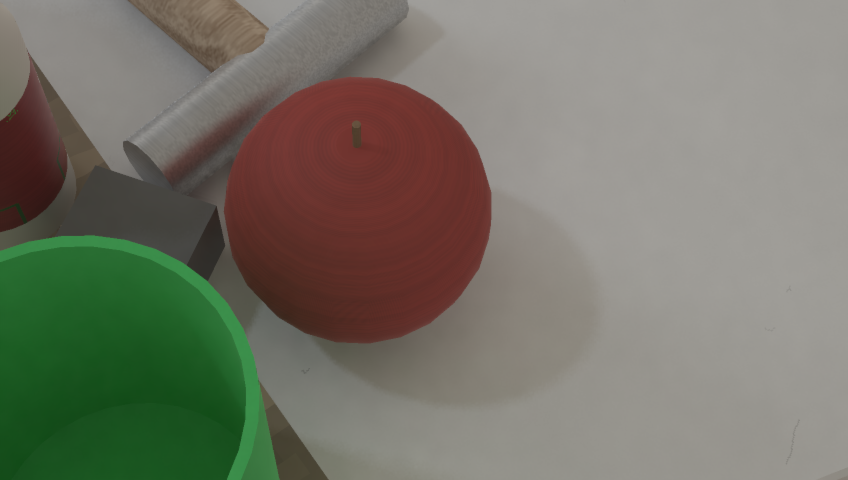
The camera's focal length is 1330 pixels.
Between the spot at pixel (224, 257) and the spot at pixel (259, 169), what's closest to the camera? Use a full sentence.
The nearer to the camera, of the spot at pixel (224, 257) and the spot at pixel (259, 169), is the spot at pixel (259, 169).
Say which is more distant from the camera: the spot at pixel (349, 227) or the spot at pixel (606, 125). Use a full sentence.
Of the two, the spot at pixel (349, 227) and the spot at pixel (606, 125), the farther is the spot at pixel (606, 125).
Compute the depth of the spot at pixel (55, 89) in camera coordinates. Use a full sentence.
The range from the camera to the spot at pixel (55, 89) is 0.474 metres.
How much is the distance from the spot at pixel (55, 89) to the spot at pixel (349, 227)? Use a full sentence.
The real-world distance between the spot at pixel (55, 89) and the spot at pixel (349, 227) is approximately 0.159 metres.
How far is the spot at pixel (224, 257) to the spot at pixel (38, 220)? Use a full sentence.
The direct distance between the spot at pixel (224, 257) and the spot at pixel (38, 220) works out to 0.061 metres.
